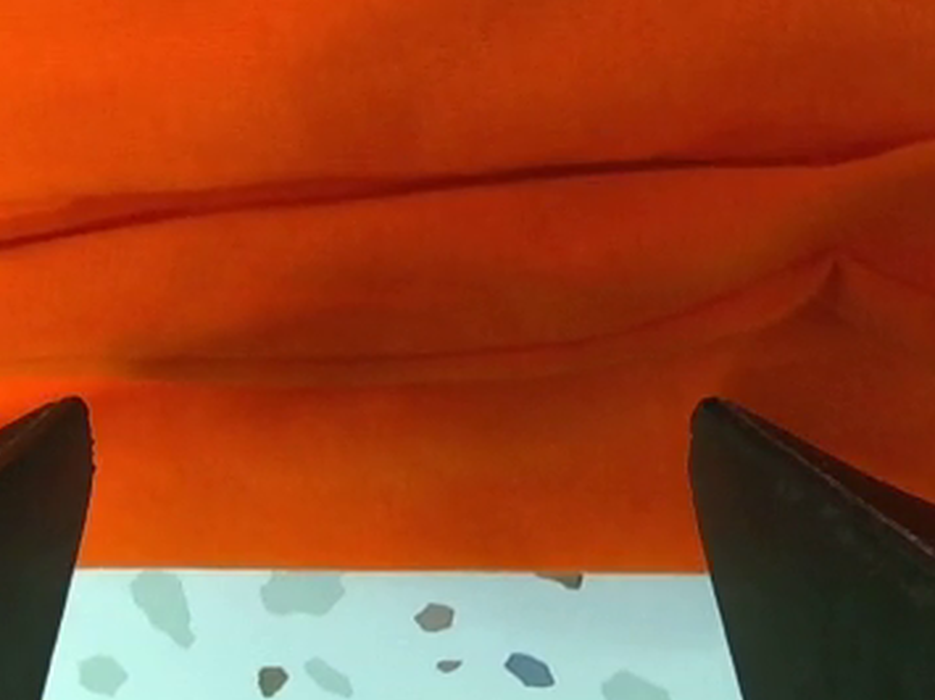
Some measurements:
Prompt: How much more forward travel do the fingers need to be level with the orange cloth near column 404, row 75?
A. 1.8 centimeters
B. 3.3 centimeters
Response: B

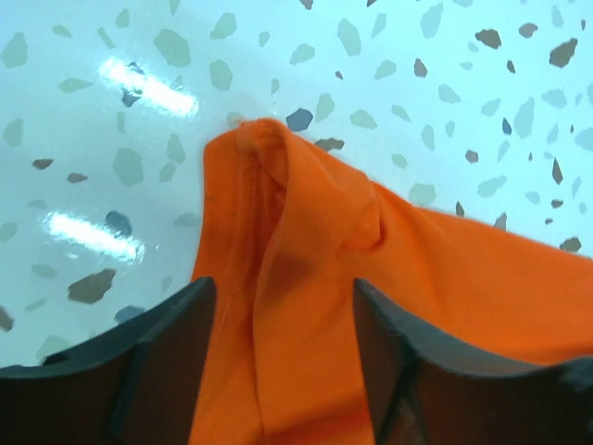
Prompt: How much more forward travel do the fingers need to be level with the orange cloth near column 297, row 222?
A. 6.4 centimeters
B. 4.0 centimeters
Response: B

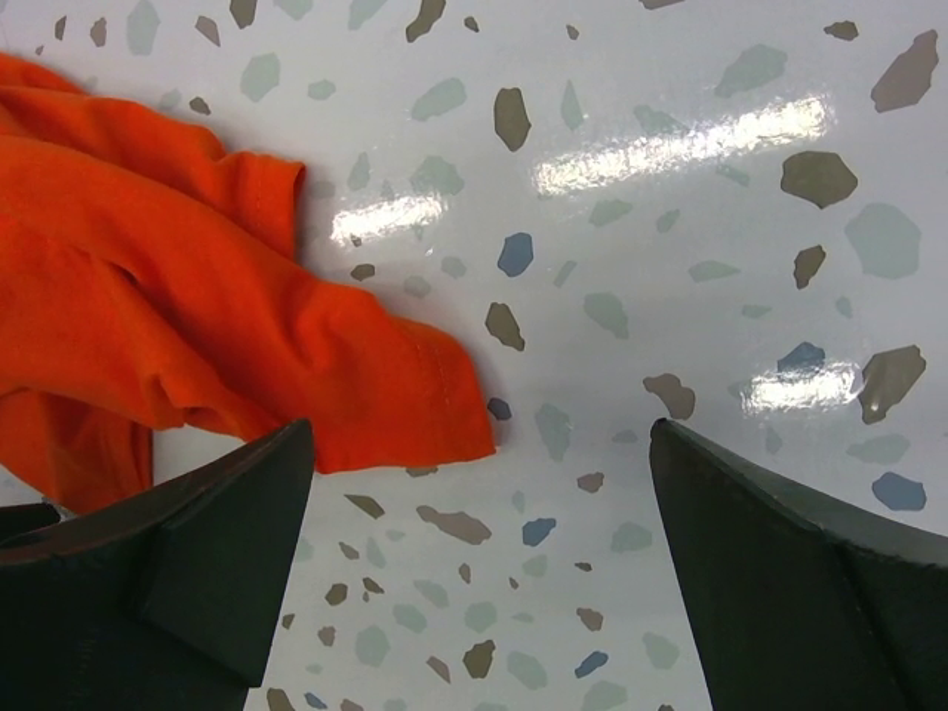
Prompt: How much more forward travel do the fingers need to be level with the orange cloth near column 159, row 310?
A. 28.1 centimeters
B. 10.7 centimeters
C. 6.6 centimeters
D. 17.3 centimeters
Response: C

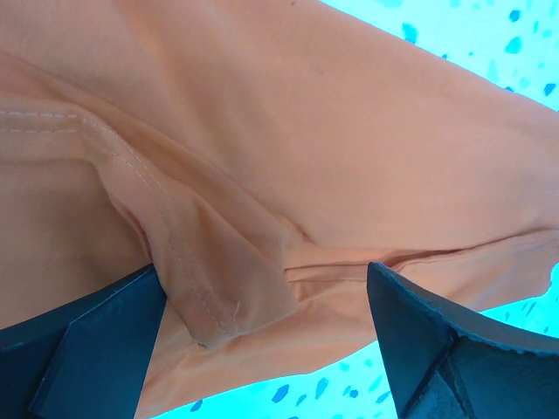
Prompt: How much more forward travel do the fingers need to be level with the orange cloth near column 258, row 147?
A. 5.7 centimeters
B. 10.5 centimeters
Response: A

